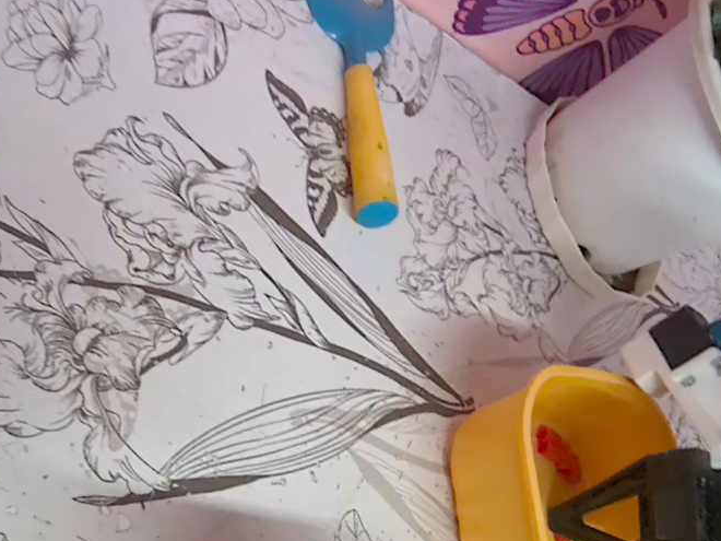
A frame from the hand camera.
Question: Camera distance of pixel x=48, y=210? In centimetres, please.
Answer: ~32 cm

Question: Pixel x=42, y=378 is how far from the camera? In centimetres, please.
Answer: ~29 cm

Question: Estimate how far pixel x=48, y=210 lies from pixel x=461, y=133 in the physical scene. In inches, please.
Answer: ~13 in

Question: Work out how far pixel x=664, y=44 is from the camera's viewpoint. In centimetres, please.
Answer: ~58 cm

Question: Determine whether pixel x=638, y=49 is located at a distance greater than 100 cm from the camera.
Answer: No

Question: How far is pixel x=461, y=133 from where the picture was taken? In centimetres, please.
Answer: ~58 cm

